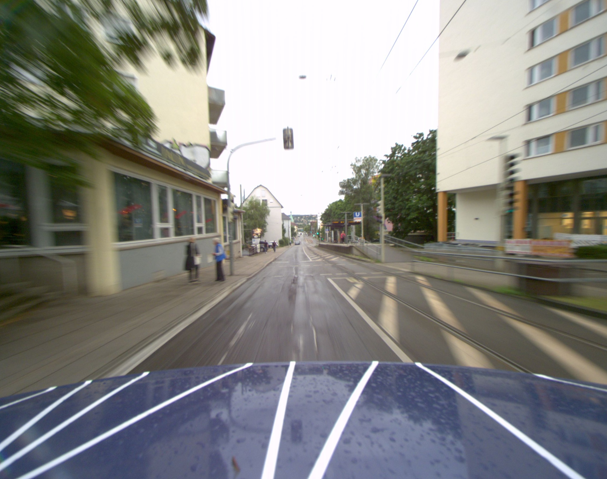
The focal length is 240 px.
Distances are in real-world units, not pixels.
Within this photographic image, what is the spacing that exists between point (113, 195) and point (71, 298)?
10.4ft

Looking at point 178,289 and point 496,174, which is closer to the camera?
point 178,289

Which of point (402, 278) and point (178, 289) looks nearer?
point (178, 289)

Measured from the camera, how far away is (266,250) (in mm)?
31453

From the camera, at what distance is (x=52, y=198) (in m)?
6.05

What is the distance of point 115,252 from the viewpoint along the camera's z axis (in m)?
6.90

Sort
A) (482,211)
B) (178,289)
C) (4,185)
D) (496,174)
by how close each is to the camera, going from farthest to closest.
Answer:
(482,211)
(496,174)
(178,289)
(4,185)

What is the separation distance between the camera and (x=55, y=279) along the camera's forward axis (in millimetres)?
5792

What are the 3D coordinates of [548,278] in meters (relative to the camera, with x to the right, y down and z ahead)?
(5.21, 0.83, 5.45)

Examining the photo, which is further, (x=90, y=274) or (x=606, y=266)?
(x=606, y=266)

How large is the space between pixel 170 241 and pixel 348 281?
7432 millimetres

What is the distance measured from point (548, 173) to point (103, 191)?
2616 cm

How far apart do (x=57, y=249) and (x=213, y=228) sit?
372 inches

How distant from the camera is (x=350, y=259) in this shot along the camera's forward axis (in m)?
19.5

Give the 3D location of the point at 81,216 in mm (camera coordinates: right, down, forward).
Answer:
(-5720, -578, 6029)

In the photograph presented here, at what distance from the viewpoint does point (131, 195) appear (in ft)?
26.7

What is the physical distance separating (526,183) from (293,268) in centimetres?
1953

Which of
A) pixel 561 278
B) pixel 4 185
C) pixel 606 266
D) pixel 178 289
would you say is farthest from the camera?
pixel 606 266

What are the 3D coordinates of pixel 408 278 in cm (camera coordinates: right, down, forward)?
(424, 160, 1014)

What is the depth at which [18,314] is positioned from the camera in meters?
4.71

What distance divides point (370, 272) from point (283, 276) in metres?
4.61

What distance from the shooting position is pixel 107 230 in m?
6.38

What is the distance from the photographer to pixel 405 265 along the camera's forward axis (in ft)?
50.2
